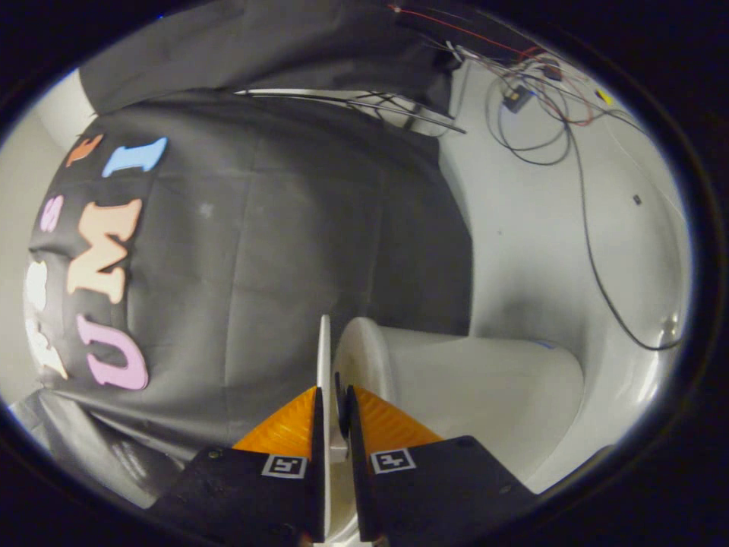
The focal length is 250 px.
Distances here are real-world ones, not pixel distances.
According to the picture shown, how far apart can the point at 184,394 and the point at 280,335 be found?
39.9cm

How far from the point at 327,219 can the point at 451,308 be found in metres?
0.36

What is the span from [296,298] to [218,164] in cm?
46.9

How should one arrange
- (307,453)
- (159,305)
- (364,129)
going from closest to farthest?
(307,453)
(159,305)
(364,129)

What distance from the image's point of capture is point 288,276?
528mm

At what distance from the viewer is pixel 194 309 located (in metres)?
0.49

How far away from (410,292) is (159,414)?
2.984ft

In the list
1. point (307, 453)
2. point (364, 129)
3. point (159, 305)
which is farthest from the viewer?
point (364, 129)

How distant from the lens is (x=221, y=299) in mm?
504

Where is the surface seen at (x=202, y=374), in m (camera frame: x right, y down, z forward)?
(-0.418, 0.309, 0.485)

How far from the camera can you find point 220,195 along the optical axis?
0.51 meters

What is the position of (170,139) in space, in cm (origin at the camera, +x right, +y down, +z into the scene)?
(-60.8, -51.9, 47.7)

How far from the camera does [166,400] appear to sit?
1.501 feet

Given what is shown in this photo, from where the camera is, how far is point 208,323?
496mm

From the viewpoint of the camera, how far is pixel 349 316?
1.788 ft

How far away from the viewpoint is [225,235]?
1.672 ft

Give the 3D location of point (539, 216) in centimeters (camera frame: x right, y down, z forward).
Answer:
(27.6, -10.1, 29.6)

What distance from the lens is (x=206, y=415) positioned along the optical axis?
0.48 metres

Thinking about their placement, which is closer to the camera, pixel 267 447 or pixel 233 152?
pixel 267 447

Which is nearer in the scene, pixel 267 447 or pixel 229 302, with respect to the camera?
pixel 267 447

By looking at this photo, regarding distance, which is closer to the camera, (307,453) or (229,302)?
(307,453)

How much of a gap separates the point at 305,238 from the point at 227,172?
0.31m

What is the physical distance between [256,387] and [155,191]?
0.70m
